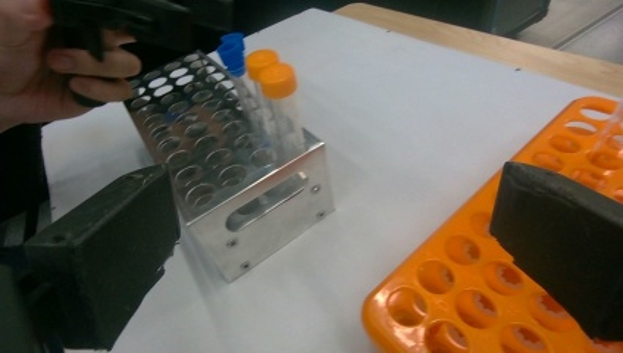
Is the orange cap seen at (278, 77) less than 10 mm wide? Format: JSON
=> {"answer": false}
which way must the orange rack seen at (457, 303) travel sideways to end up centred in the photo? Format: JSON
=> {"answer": "left"}
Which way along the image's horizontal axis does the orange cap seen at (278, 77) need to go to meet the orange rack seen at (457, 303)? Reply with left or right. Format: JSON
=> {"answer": "right"}
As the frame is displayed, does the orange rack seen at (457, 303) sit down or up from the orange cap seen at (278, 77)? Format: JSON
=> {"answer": "down"}
